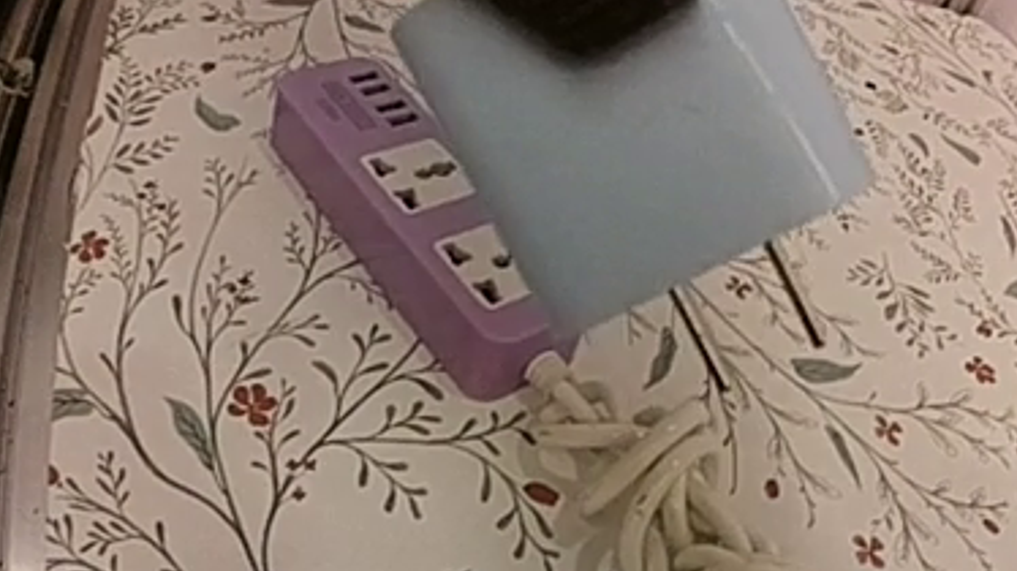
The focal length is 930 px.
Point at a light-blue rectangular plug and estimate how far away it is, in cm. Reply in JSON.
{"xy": [634, 167], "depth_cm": 9.6}
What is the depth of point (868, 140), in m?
0.525
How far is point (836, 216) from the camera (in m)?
0.457
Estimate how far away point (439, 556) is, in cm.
26.5
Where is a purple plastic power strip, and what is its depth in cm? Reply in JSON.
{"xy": [354, 140], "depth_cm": 32.9}
